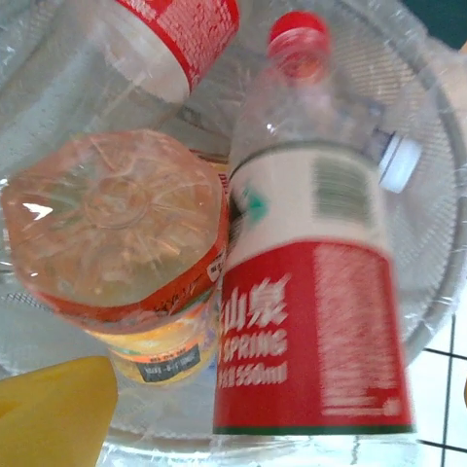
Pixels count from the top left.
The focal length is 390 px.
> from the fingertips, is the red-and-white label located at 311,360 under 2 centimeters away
yes
